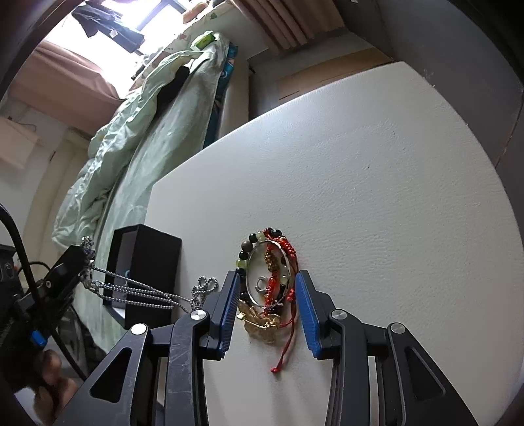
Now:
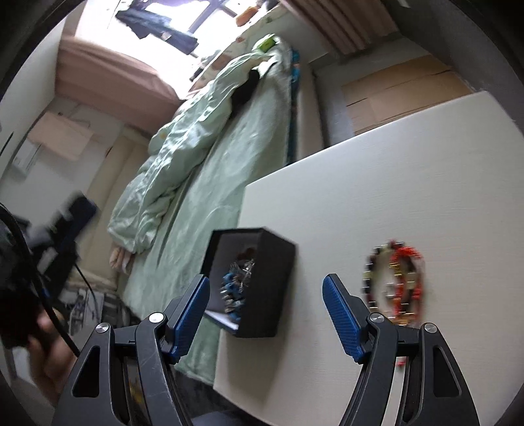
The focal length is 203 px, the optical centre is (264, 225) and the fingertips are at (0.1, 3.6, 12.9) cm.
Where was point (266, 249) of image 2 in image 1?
[143, 245]
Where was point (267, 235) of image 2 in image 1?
[145, 231]
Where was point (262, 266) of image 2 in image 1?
[140, 262]
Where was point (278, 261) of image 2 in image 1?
[159, 256]
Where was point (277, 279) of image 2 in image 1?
[160, 273]
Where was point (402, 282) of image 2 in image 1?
[274, 275]
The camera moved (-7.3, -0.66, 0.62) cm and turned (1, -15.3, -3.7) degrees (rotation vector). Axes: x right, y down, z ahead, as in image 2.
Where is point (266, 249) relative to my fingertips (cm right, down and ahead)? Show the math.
In image 1: (143, 245)
Lens distortion: too large to triangulate
Estimated depth ≈ 19.8 cm
Right of the camera = (x − centre x) × depth ÷ focal length = (266 − 264) × 19.8 ÷ 203 = 0.2 cm
Down from the camera = (y − centre y) × depth ÷ focal length = (249 − 225) × 19.8 ÷ 203 = 2.3 cm
Offset = (right, down, depth) − fingertips = (0.2, 2.3, 19.8) − (0.1, 3.6, 12.9) = (0.1, -1.3, 6.9) cm
Between the fingers? no
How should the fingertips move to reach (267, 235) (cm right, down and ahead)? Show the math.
In image 1: (145, 231)
Lens distortion: too large to triangulate
Estimated depth ≈ 20.0 cm
Right of the camera = (x − centre x) × depth ÷ focal length = (267 − 264) × 20.0 ÷ 203 = 0.3 cm
Down from the camera = (y − centre y) × depth ÷ focal length = (235 − 225) × 20.0 ÷ 203 = 1.0 cm
Offset = (right, down, depth) − fingertips = (0.3, 1.0, 20.0) − (0.1, 3.6, 12.9) = (0.2, -2.6, 7.1) cm
Between the fingers? no
